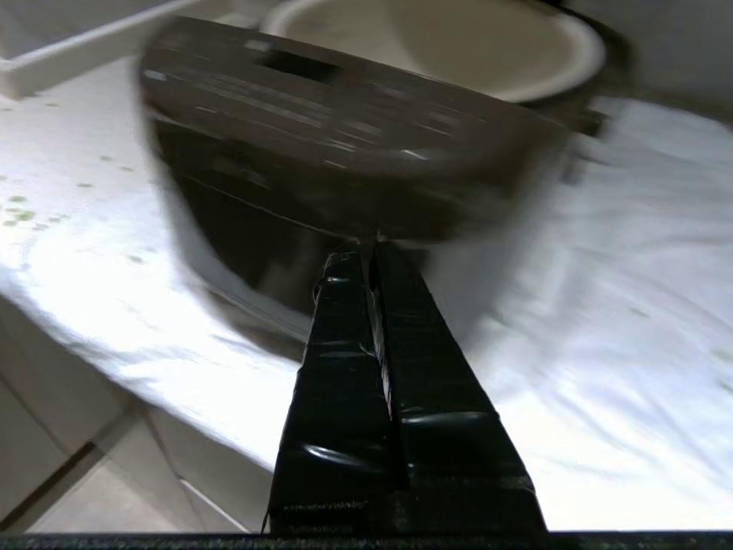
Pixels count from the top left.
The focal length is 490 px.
Q1. the depth at the cooker @ column 332, row 144?
A1. 8.1 inches

Q2. Find the distance between the surface at column 714, row 334 and the camera.
A2. 14.6 inches

Q3. closer to camera: the surface at column 20, row 247 or the surface at column 33, row 444?
A3. The surface at column 20, row 247

Q4. Could you estimate how far the surface at column 73, row 318 is from the camera?
A4. 14.3 inches

Q5. If I drew a straight line from the cooker @ column 332, row 144 to the surface at column 245, row 321, how long would it be?
A5. 8.0 inches

Q6. Does the surface at column 691, row 79 sit beyond the 40 inches mark from the camera? Write 1 for yes and 0 for no.
A6. 0

